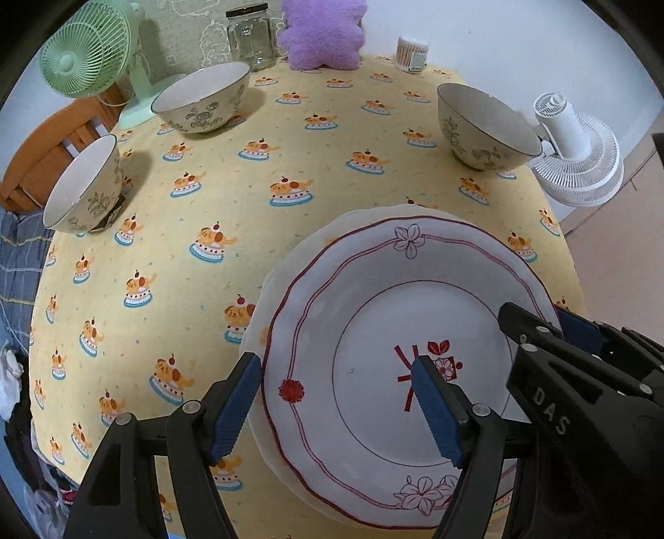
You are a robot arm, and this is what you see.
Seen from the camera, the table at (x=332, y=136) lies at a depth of 237 millimeters.
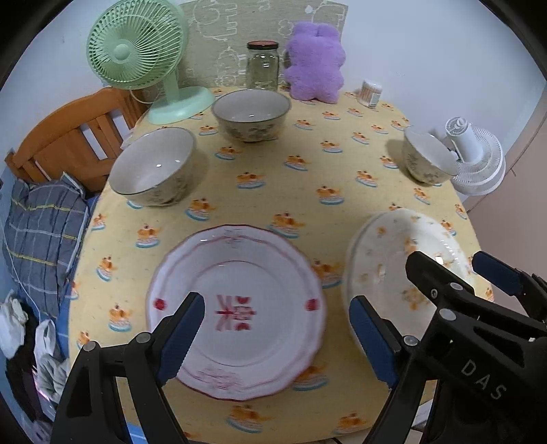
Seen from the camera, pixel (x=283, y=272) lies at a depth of 214 millimeters.
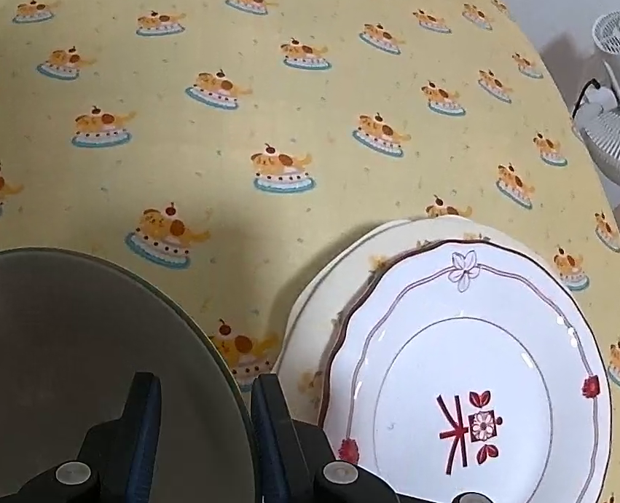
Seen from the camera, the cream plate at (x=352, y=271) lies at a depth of 202 millimeters.
